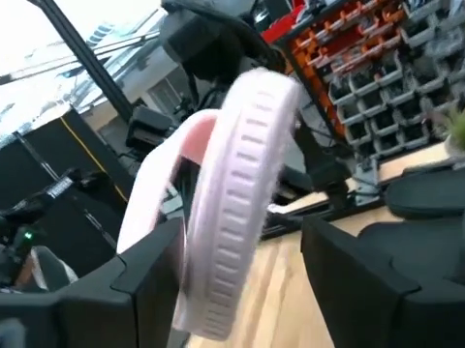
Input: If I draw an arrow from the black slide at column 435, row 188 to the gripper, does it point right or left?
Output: Left
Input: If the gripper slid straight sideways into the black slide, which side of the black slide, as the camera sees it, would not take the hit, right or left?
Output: Right
